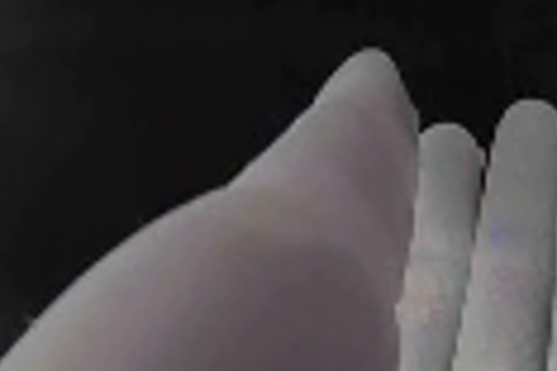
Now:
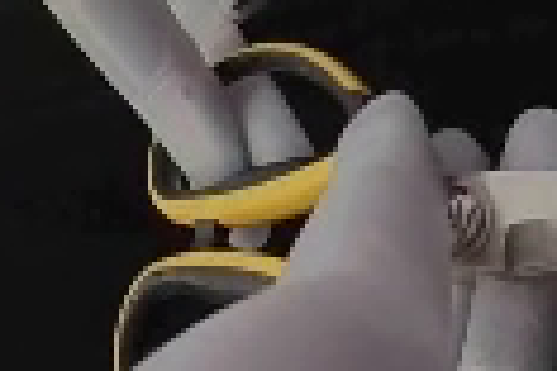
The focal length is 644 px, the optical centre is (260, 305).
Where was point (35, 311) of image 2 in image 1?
[199, 83]
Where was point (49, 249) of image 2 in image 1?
[205, 24]
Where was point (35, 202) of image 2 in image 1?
out of view
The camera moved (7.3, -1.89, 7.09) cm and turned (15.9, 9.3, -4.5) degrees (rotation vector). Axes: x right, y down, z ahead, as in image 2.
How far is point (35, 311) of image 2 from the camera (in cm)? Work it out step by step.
Same point in image 1: (199, 83)
Lens distortion: too large to triangulate
Depth by eye: about 78.9 cm
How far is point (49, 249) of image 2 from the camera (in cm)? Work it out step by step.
Same point in image 1: (205, 24)
Lens distortion: too large to triangulate
Depth by eye: about 82.4 cm
